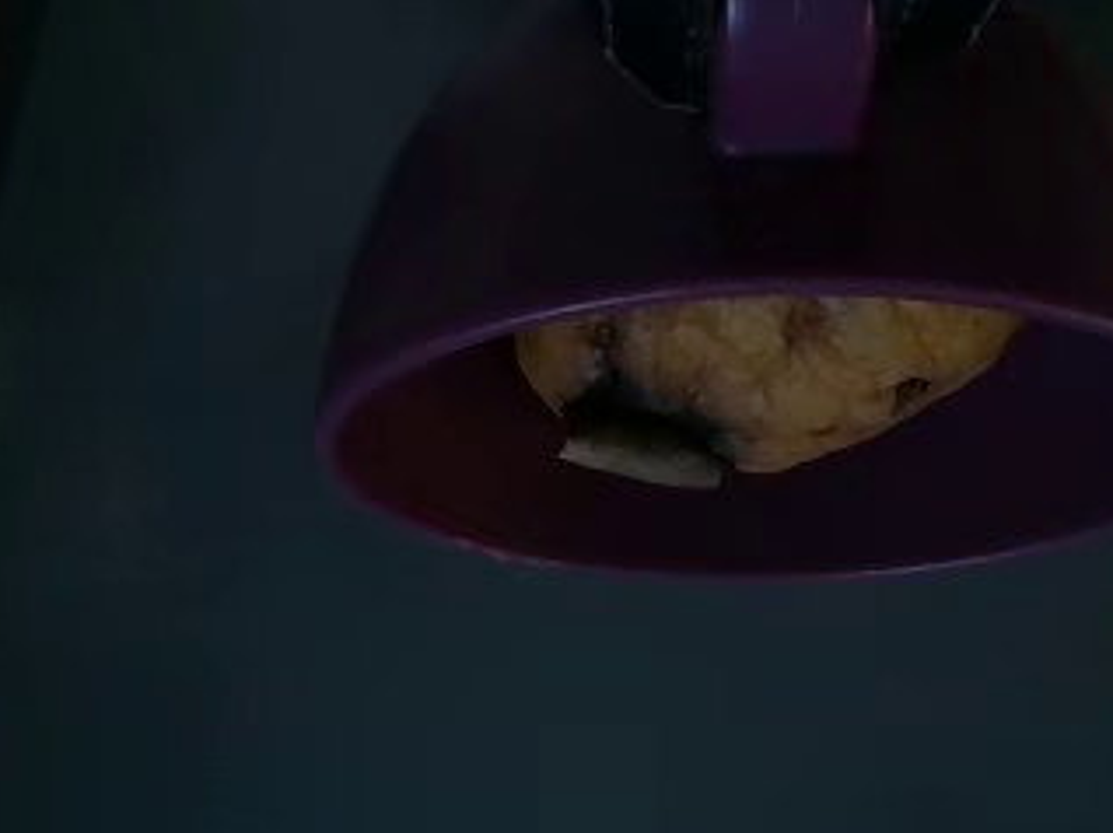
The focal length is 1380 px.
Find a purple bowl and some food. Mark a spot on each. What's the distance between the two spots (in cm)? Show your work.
Purple bowl: pixel (1051, 432), depth ≈ 17.7 cm
Food: pixel (677, 393), depth ≈ 16.5 cm
Gap across the image ≈ 4.9 cm
Depth gap = 17.7 − 16.5 = 1.2 cm
Straight-line distance = √(gap across the image² + depth gap²) = √(4.9² + 1.2²) = 5.0 cm
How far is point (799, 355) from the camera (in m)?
0.159
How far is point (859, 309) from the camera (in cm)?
15.5
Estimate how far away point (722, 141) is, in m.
0.098
